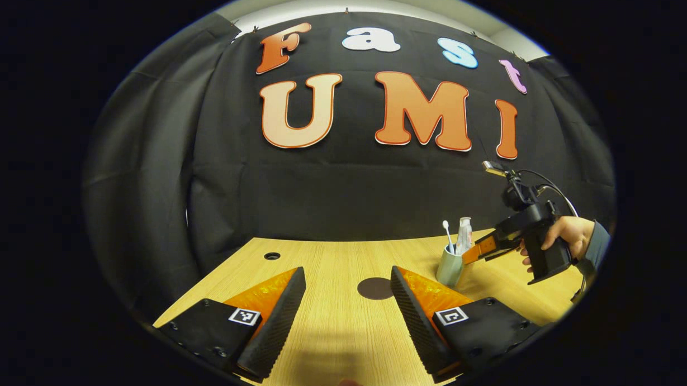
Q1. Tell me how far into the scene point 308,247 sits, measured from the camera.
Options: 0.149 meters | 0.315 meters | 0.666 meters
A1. 0.666 meters

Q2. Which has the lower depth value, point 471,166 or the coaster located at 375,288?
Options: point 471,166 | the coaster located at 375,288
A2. the coaster located at 375,288

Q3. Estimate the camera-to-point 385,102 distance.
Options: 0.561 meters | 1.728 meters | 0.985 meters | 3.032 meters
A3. 0.561 meters

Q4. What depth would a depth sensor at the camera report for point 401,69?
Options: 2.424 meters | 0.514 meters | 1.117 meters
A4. 0.514 meters

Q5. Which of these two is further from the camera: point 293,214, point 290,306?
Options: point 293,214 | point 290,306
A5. point 293,214

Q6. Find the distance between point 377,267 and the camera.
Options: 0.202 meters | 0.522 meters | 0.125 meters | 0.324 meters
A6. 0.522 meters

